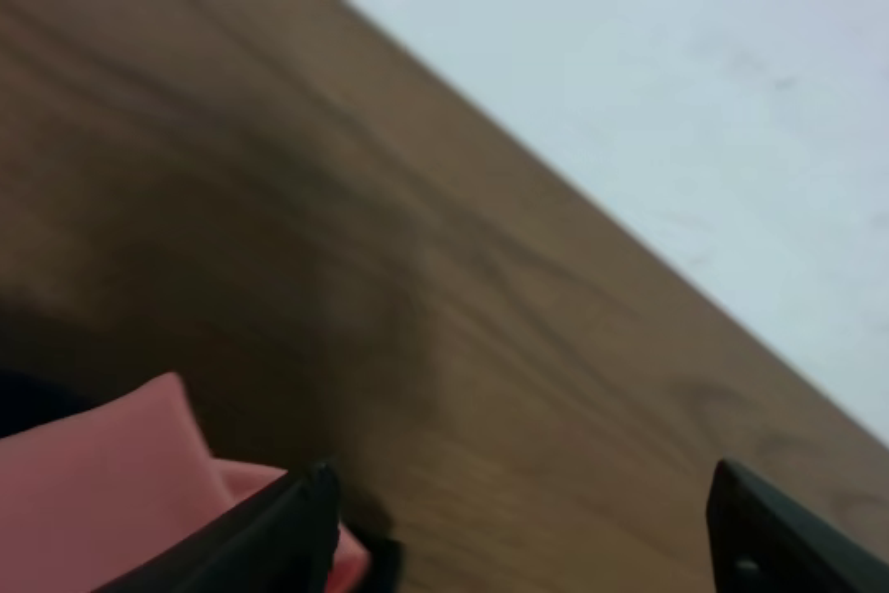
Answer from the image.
the pink cloth seen at (107, 483) less than 90 millimeters from the end effector fingertips
Yes or no?
no
